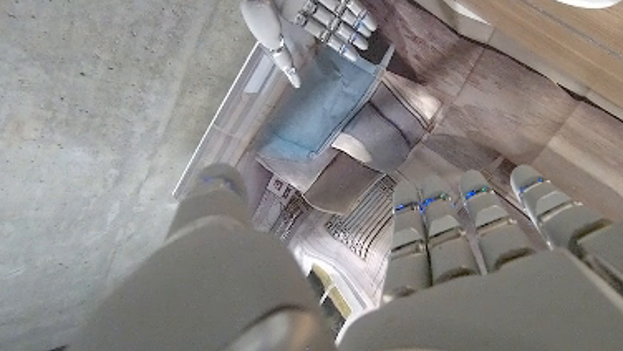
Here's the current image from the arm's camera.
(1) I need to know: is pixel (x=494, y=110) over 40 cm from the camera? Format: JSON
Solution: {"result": true}
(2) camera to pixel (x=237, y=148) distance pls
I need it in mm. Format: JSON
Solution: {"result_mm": 1164}
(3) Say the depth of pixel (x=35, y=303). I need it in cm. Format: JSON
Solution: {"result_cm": 131}
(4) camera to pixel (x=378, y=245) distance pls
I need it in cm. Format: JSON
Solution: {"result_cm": 78}
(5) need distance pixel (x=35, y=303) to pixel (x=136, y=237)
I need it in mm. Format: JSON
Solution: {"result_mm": 306}
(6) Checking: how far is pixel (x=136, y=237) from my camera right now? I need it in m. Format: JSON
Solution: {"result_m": 1.40}
